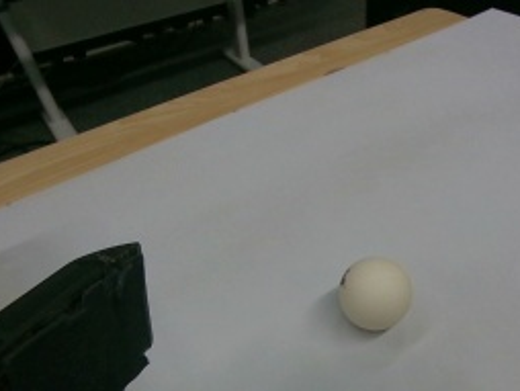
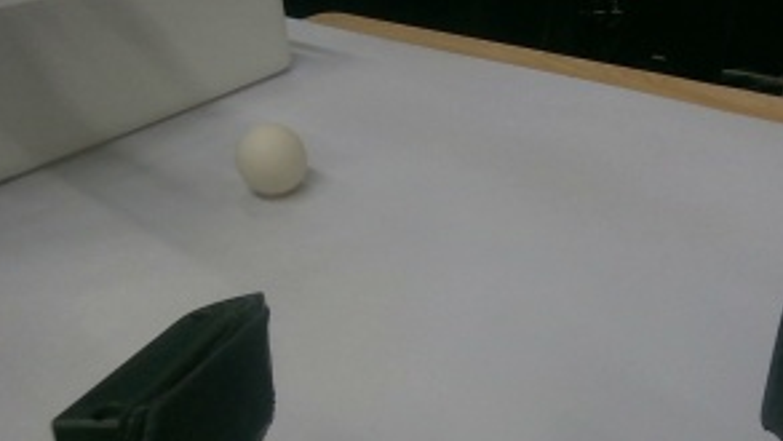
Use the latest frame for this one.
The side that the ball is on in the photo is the left.
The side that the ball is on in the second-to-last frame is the right.
